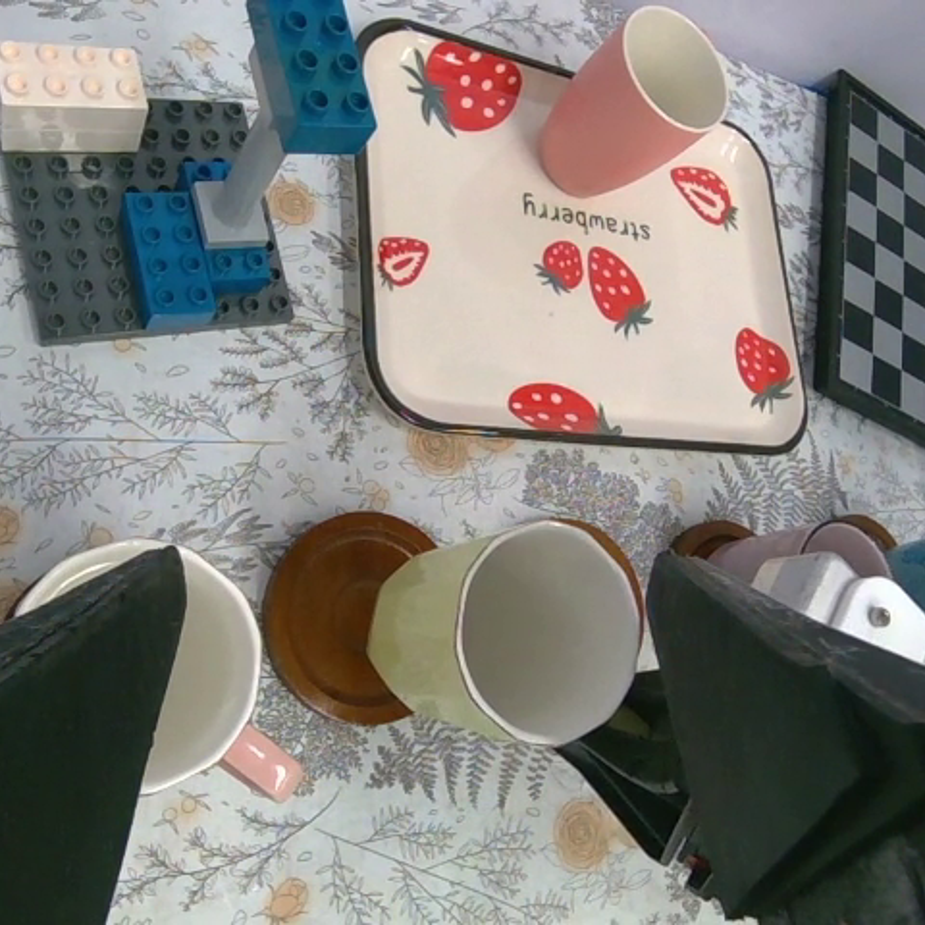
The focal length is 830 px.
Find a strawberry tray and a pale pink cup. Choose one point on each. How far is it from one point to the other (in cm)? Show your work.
Strawberry tray: at (579, 318), depth ~ 54.9 cm
Pale pink cup: at (642, 105), depth ~ 46.7 cm
Difference in the image plane ~ 10.9 cm
Depth difference = 54.9 - 46.7 = 8.2 cm
Straight-line distance = sqrt(difference in the image plane**2 + depth difference**2) = sqrt(10.9**2 + 8.2**2) = 13.6 cm
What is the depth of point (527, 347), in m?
0.52
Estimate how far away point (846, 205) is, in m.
0.68
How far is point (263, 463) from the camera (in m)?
0.43
